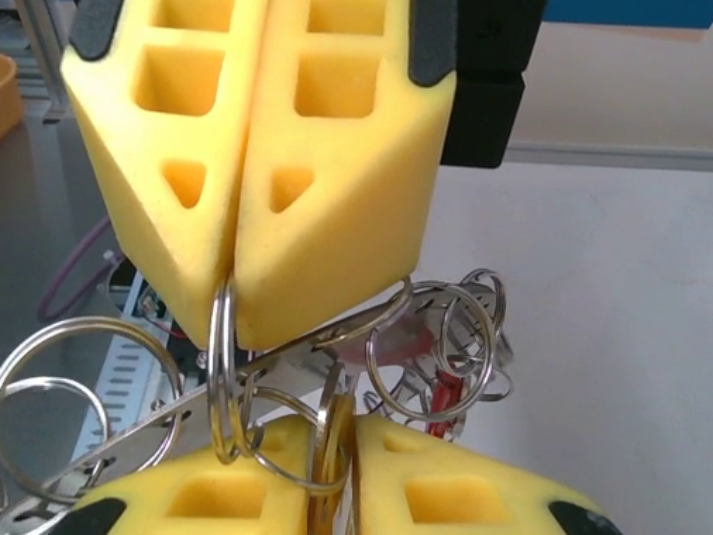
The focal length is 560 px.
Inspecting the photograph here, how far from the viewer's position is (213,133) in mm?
62

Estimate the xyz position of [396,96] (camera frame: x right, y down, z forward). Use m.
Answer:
(0.005, -0.020, 0.065)

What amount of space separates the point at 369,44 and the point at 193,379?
420mm

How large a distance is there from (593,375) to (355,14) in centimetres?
47.2

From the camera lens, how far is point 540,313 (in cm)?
52.2

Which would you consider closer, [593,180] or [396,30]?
[396,30]

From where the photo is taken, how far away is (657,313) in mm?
533

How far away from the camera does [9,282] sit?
0.494 m

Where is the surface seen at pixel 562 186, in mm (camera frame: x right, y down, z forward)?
(239, -94, 650)

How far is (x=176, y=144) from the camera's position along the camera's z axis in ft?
0.201

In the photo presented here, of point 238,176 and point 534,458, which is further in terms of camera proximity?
point 534,458

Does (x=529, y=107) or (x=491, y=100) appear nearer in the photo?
(x=491, y=100)

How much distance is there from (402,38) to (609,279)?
54.7 cm

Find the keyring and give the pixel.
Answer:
(176, 424)

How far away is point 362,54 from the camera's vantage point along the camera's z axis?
68 mm

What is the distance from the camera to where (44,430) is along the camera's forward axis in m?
0.407

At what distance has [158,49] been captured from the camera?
0.219 feet

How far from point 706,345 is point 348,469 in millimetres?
535
